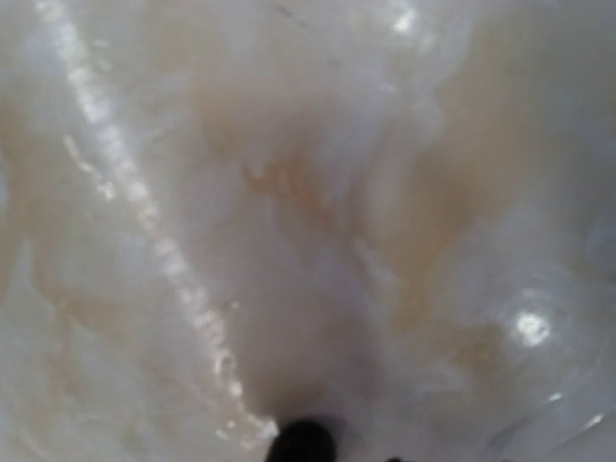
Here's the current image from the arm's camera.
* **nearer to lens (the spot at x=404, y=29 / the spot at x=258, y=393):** the spot at x=404, y=29
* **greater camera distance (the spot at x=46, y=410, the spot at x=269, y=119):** the spot at x=46, y=410
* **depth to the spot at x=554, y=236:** 3.7 inches
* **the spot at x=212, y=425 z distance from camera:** 4.4 inches
